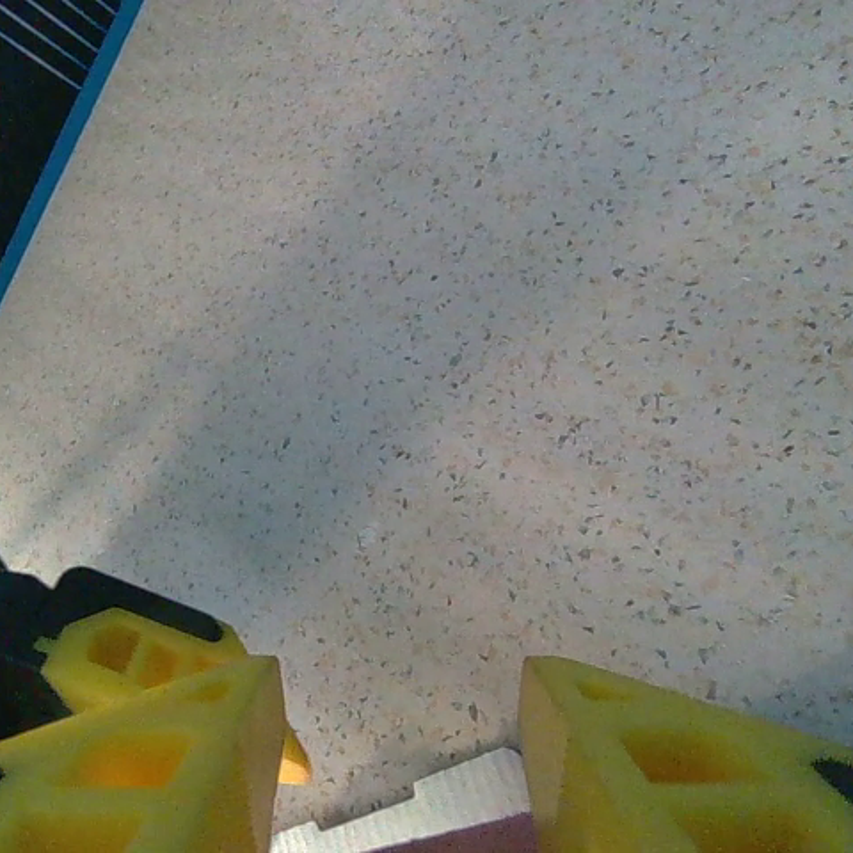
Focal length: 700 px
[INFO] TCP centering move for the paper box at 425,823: right by 0.008 m; down by 0.124 m
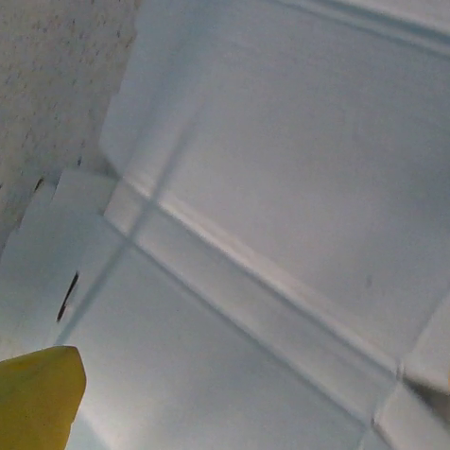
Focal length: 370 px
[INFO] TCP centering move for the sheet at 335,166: right by 0.033 m; up by 0.021 m
